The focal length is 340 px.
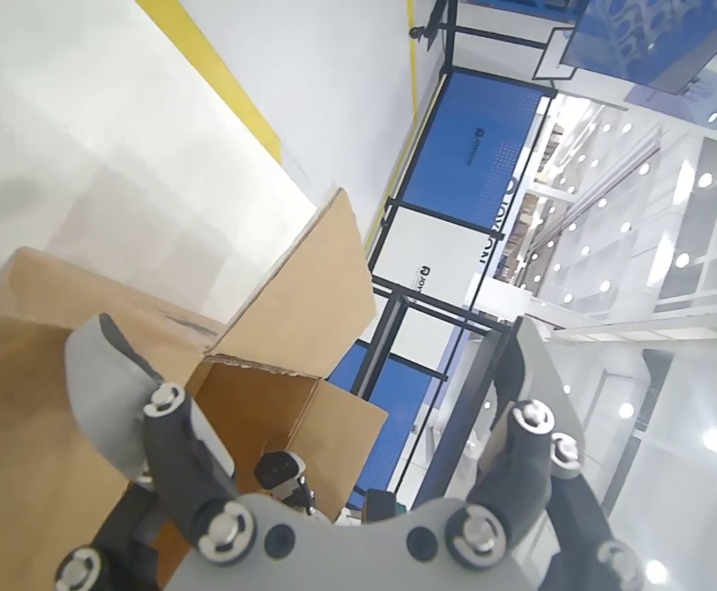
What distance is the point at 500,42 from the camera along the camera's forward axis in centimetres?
285.4

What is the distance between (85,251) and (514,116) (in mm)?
3700

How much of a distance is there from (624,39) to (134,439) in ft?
9.620

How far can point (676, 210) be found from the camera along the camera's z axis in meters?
3.784

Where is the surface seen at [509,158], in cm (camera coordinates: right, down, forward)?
(139.3, -127.0, 311.4)

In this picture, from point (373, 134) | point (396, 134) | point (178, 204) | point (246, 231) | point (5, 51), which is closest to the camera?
point (5, 51)

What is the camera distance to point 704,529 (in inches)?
111.34

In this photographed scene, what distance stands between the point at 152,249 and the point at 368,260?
3113 mm

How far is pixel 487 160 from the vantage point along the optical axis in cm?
315.1

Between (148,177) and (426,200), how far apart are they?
3.199 m

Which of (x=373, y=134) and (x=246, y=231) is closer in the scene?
(x=246, y=231)

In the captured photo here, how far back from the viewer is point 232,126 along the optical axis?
0.340 m

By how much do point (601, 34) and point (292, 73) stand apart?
1.972m

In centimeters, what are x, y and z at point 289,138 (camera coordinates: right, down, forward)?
(-30.7, -69.6, 148.9)

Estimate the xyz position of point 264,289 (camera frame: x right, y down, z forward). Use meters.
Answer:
(-0.051, -0.003, 0.180)

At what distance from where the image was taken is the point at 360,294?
1.129 ft

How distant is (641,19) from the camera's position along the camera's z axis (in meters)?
1.761

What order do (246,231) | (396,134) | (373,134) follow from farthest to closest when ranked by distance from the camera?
(396,134) → (373,134) → (246,231)

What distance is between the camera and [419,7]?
7.293ft

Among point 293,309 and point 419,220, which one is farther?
point 419,220

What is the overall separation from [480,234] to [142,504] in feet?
10.995

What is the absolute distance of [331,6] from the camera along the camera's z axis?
138.6cm
